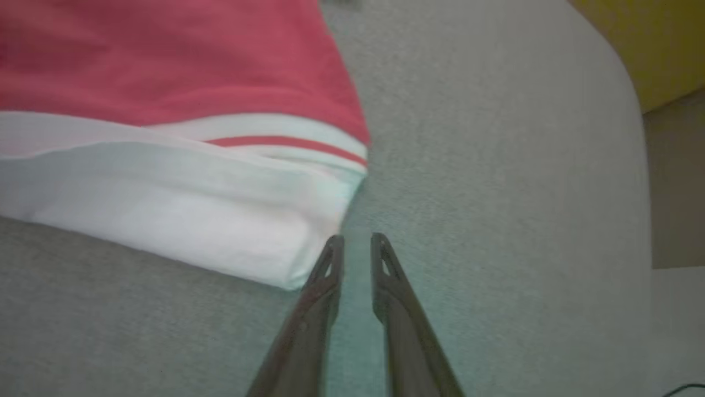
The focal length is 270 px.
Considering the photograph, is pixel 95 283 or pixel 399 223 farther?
pixel 399 223

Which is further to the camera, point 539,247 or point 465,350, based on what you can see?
point 539,247

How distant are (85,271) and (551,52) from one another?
39.0 centimetres

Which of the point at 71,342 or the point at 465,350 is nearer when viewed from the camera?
the point at 71,342

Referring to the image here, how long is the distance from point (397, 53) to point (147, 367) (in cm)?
21.8

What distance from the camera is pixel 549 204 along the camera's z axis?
0.202 metres

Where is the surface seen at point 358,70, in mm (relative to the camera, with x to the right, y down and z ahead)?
(3, -90, 163)

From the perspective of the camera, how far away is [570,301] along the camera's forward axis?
7.53 inches

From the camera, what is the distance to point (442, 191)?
0.167m

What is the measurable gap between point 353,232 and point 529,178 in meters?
0.146

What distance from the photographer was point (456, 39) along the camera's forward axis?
0.673 ft

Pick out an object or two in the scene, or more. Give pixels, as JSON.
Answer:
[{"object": "white sleeve", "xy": [165, 210]}]

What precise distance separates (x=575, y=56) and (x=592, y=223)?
0.193m

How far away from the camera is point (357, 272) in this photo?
5.35 inches

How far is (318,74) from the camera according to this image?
0.474ft

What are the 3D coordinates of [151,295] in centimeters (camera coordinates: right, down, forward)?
(-8.6, 3.2, 11.4)

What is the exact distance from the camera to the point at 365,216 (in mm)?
146

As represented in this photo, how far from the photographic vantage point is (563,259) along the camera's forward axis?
19.6 centimetres
